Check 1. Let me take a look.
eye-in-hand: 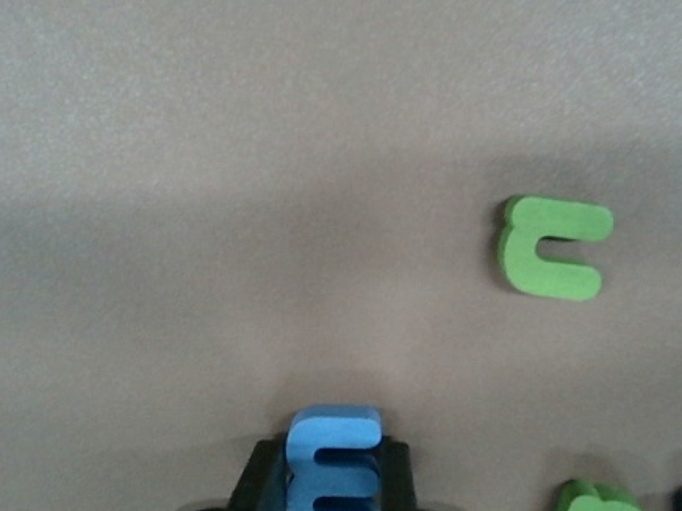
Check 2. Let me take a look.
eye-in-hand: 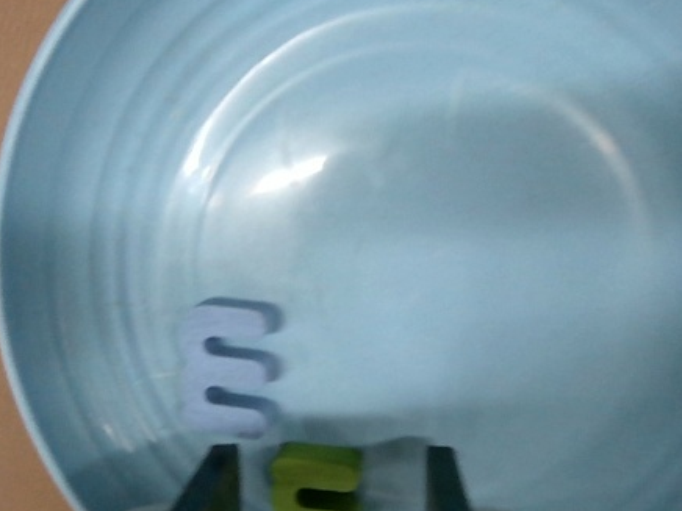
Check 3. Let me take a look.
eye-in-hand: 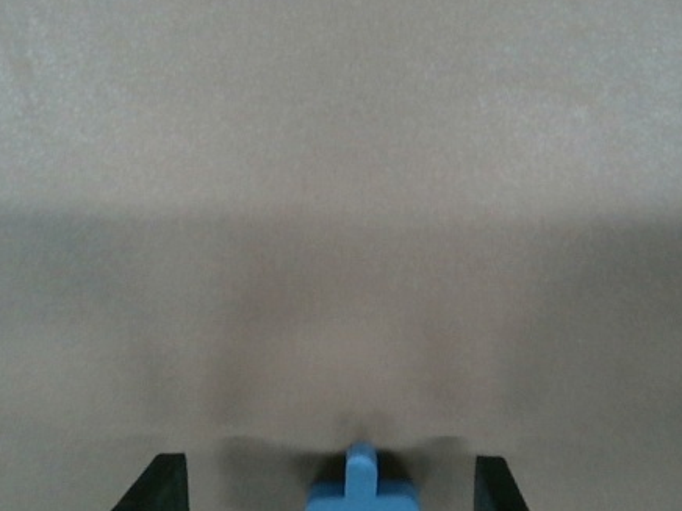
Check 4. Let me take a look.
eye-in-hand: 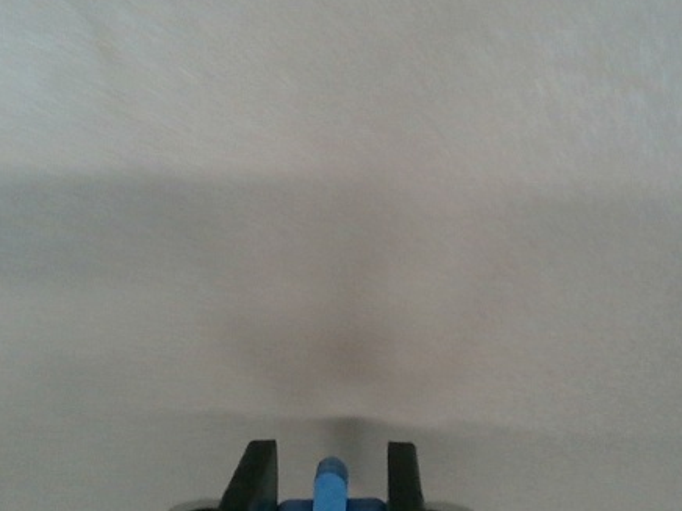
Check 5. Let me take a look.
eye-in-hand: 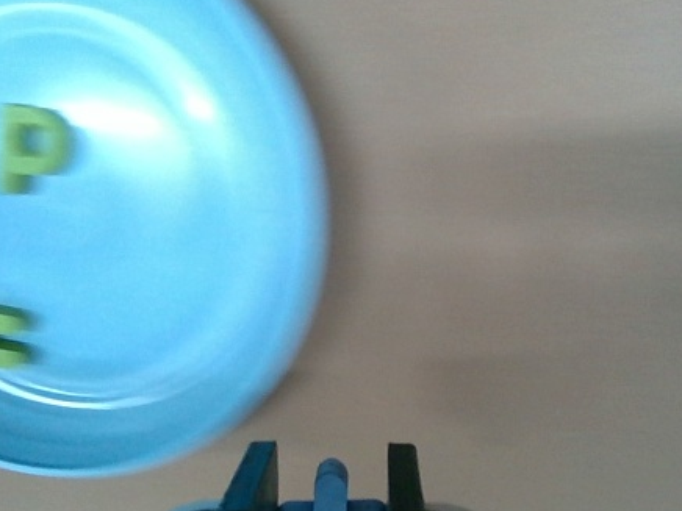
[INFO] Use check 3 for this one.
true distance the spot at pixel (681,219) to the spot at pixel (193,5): 5 inches
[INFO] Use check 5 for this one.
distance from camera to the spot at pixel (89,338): 9 inches
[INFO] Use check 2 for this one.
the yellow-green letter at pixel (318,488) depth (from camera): 7 inches
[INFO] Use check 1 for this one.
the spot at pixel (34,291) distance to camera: 6 inches
